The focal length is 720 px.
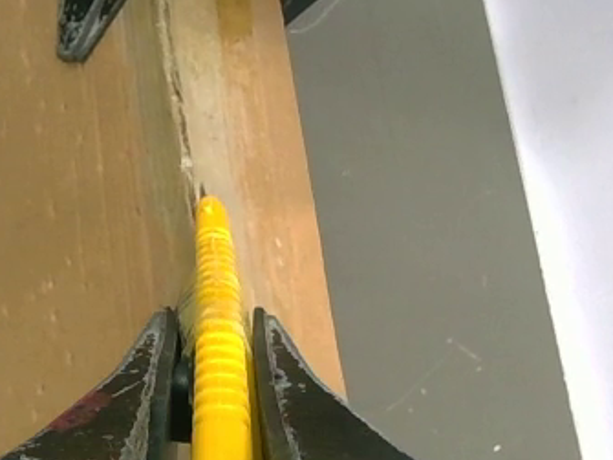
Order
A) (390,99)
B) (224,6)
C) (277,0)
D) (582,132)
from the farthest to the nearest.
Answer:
(582,132)
(390,99)
(277,0)
(224,6)

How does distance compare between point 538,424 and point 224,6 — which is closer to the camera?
point 224,6

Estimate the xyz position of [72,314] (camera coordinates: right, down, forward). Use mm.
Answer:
(-79, 29, 237)

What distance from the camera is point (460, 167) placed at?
2.114ft

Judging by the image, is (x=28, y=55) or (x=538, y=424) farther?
(x=538, y=424)

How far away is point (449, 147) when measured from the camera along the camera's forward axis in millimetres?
643

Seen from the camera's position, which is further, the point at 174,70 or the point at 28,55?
the point at 28,55

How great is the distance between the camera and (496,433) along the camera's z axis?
1.893 feet

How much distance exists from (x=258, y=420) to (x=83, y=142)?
15.8cm

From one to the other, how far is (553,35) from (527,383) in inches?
13.32

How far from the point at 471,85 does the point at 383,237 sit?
0.22 m

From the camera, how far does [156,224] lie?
8.42 inches

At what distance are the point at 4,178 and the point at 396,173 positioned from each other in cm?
36.5

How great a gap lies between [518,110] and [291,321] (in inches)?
22.54

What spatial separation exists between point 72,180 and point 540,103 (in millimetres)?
583

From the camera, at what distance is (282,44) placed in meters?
0.26

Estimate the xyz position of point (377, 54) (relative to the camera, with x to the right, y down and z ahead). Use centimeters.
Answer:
(5.9, -14.7, 61.0)

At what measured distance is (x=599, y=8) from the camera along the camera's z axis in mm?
691

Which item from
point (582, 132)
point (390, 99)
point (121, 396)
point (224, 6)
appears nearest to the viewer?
point (121, 396)

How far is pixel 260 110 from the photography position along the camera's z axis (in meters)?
0.24

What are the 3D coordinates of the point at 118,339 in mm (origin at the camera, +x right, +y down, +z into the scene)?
(-59, 34, 219)

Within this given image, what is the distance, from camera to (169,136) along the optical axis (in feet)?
0.70

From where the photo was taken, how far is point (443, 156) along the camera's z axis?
632 mm
